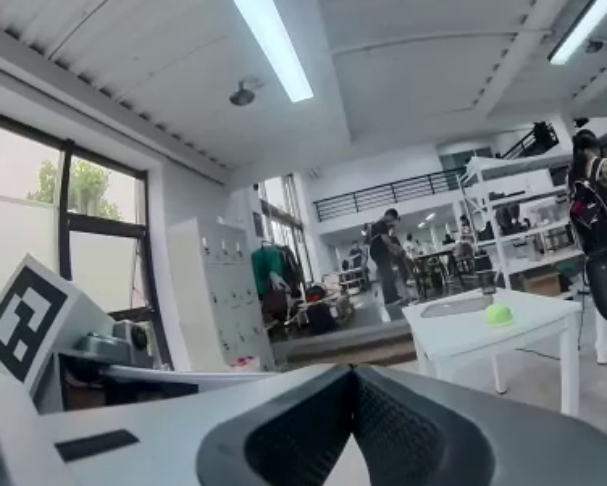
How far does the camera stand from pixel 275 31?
1210 mm

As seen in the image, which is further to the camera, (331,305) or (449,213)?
(449,213)

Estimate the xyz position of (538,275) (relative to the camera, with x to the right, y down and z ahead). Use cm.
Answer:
(257.5, 37.4, 192.4)

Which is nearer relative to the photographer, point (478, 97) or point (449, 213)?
point (478, 97)

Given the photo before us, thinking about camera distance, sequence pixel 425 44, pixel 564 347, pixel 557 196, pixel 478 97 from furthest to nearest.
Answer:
pixel 478 97 > pixel 557 196 > pixel 425 44 > pixel 564 347

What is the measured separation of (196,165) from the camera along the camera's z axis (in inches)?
114.29

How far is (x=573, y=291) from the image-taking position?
1587 millimetres

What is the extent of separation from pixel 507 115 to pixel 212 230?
4.062m

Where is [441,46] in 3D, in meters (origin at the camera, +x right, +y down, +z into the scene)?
(1.167, -1.829, 1.621)

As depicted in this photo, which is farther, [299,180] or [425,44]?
[299,180]

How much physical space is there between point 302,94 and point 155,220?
1881 millimetres

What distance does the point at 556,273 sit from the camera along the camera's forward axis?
1.774 meters

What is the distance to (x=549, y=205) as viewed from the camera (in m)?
1.972

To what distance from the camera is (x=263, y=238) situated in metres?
4.526

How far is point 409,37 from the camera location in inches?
61.85

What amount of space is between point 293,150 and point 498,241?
2825 mm

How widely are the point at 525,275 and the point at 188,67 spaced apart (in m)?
3.880

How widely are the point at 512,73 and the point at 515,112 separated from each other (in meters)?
1.136

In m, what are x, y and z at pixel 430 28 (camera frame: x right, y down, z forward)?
(0.957, -1.813, 1.445)

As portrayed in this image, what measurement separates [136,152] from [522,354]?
13.127 ft

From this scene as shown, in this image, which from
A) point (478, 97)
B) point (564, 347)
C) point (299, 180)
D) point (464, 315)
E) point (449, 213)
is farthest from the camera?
point (299, 180)

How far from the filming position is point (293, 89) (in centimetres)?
174.3

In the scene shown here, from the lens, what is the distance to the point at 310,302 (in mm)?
3596
